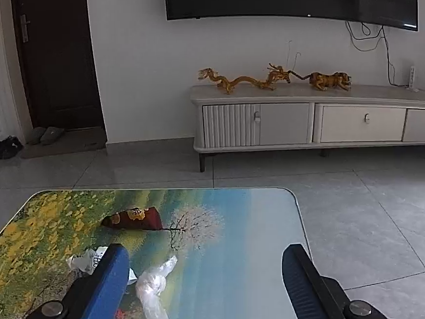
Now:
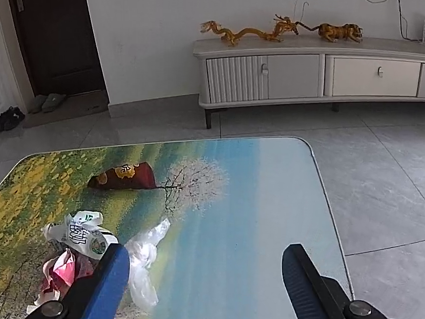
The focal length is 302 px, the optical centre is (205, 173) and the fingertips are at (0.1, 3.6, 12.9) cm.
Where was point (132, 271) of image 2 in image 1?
[146, 296]
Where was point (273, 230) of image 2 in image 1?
[263, 267]
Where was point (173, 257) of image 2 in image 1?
[179, 287]
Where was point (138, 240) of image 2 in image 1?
[151, 272]
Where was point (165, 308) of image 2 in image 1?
out of view
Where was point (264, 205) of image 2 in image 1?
[254, 247]
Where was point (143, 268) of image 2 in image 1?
[155, 295]
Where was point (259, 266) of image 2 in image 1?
[253, 296]
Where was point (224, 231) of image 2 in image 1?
[221, 267]
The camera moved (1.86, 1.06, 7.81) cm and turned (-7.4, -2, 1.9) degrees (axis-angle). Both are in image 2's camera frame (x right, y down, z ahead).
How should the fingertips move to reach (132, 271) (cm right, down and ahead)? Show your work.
Match in image 1: (146, 296)
Lens distortion: noticeable, but triangulation still works here
Without the rotation = (146, 296) rotated by (7.4, 2, -1.9) degrees = (162, 254)
Disparity in x = 162 - 132 = 30 px
Pixels from centre = 162 - 205 = -43 px
Depth = (focal length · move right - pixels from centre · move ahead) / disparity = (302 · 1.86 - (-43) · 7.81) / 30 = (561.72 - (-335.83)) / 30 = 897.55 / 30 = 29.9 cm
Right of the camera ≈ -7.7 cm
Down from the camera ≈ 10.3 cm
Offset = (right, down, depth) - fingertips = (-7.7, 10.3, 29.9) - (0.1, 3.6, 12.9) = (-7.8, 6.7, 17.0) cm
Would the fingertips close on that exact spot? no
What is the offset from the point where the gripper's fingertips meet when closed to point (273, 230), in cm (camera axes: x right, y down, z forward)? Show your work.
Match in image 1: (263, 267)
Lens distortion: small
Without the rotation = (263, 267) rotated by (7.4, 2, -1.9) degrees = (274, 224)
Disparity in y = 224 - 230 = -6 px, too small to triangulate
Depth by eye ≈ 34.7 cm
Right of the camera ≈ 8.0 cm
Down from the camera ≈ 6.8 cm
Offset = (right, down, depth) - fingertips = (8.0, 6.8, 34.7) - (0.1, 3.6, 12.9) = (7.9, 3.2, 21.8) cm
Would the fingertips close on that exact spot? no
